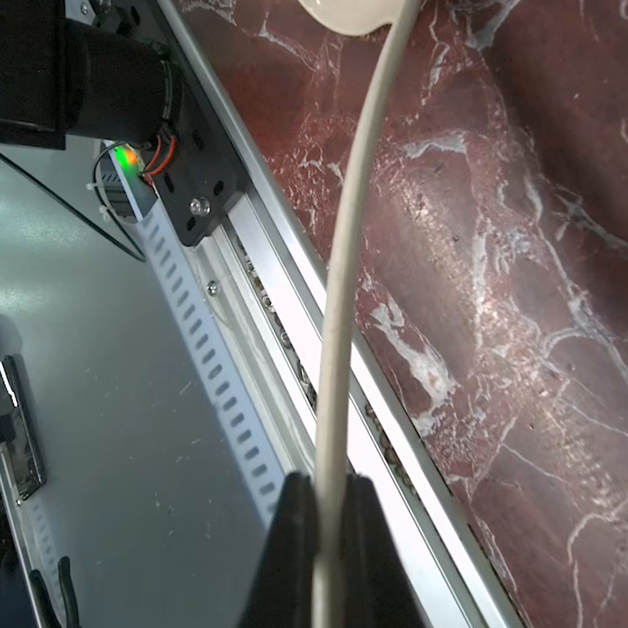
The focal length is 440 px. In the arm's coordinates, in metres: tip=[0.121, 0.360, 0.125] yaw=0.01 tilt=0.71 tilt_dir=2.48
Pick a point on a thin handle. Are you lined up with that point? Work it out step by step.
Thin handle: pixel (358, 206)
Going straight down, the gripper lands at: (488, 363)
Error right in the image ≈ -0.007 m
Error up in the image ≈ 0.061 m
Image right, in the arm's axes = (cos(yaw), sin(yaw)) = (cos(0.01), sin(0.01)) = (1.000, 0.010)
Image up, in the arm's axes = (-sin(yaw), cos(yaw)) = (-0.010, 1.000)
Move = error right * image right + error up * image up = -0.007 * (1.000, 0.010) + 0.061 * (-0.010, 1.000) = (-0.008, 0.061) m
New position = tip + move = (0.121, 0.360) + (-0.008, 0.061) = (0.113, 0.421) m
Length of the move = sqrt((-0.008)^2 + 0.061^2) = 0.062 m
Lined up (within 0.02 m)? 0.062 >= 0.02, so no
